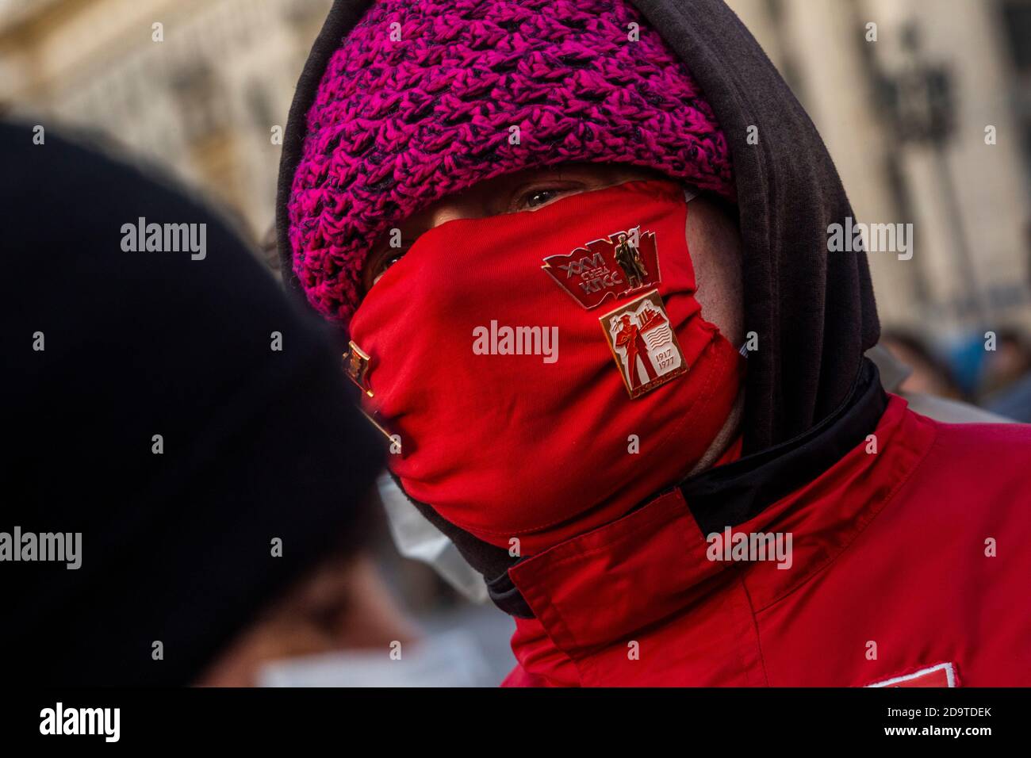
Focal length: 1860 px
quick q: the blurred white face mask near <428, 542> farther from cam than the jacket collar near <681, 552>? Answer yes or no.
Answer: Yes.
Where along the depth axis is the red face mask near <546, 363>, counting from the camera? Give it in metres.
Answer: About 0.757 m from the camera.
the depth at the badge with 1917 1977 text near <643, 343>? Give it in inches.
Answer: Approximately 29.7 in.
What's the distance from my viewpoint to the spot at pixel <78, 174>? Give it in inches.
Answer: Close to 21.5 in.
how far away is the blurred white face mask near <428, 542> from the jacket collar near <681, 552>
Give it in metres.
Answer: That's roughly 0.228 m.
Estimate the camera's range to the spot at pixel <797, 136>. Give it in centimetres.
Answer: Around 77.6 cm.
